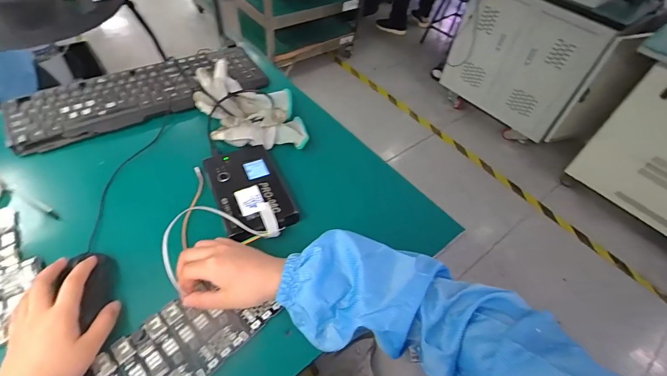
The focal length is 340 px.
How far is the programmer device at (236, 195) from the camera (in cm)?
51.0
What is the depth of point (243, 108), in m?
0.583
